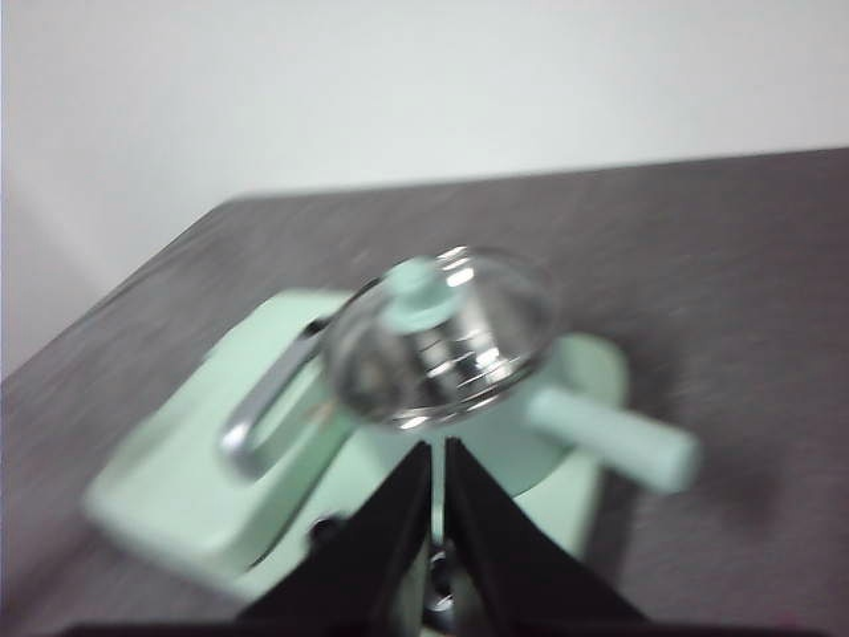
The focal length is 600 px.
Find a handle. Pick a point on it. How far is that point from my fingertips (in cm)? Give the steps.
Where the fingertips would meet: pixel (439, 460), depth ≈ 12.3 cm
Handle: pixel (646, 450), depth ≈ 28.9 cm
Forward = object depth - fingertip depth = 28.9 - 12.3 = 16.6 cm
Right of the fingertips ≈ 10.1 cm
Down from the fingertips ≈ 3.5 cm
Distance = sqrt(forward^2 + right^2 + down^2) = sqrt(16.6^2 + 10.1^2 + 3.5^2) = 19.7 cm
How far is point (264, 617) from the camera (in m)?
0.067
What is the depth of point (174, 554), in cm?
39.5
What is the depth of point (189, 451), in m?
0.439
